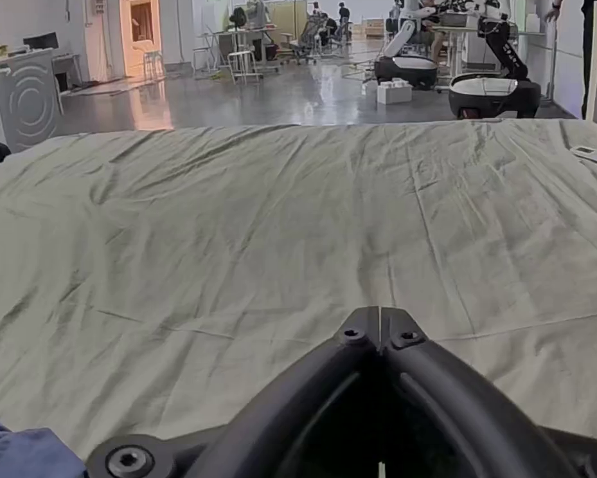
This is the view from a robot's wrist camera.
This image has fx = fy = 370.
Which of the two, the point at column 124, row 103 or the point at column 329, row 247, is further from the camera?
That would be the point at column 124, row 103.

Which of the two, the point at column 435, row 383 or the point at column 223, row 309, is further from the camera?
That would be the point at column 223, row 309.

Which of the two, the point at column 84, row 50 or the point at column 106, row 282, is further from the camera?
That would be the point at column 84, row 50.

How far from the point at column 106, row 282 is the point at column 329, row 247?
It's about 305 mm.

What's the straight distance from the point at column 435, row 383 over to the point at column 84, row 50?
Straight line: 7986 mm.

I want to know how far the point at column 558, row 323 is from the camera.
It's 307 mm away.

